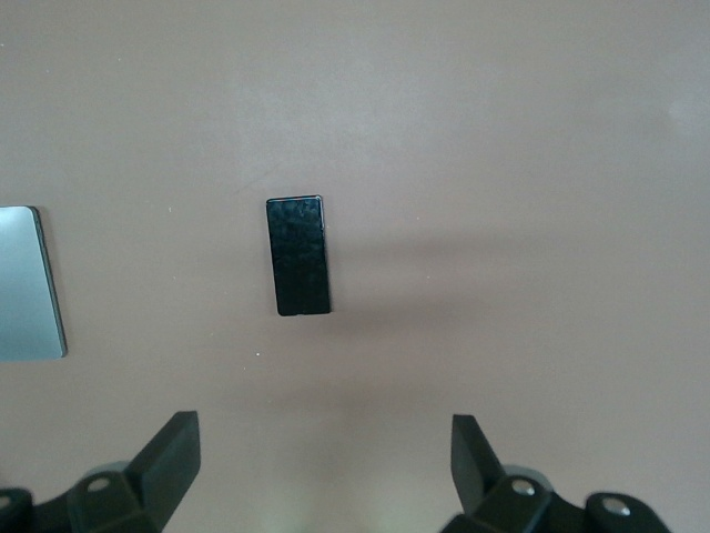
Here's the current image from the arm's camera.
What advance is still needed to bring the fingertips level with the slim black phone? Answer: approx. 40.8 cm
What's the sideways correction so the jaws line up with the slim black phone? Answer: left: 6.5 cm
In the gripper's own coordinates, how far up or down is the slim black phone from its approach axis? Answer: up: 6.5 cm
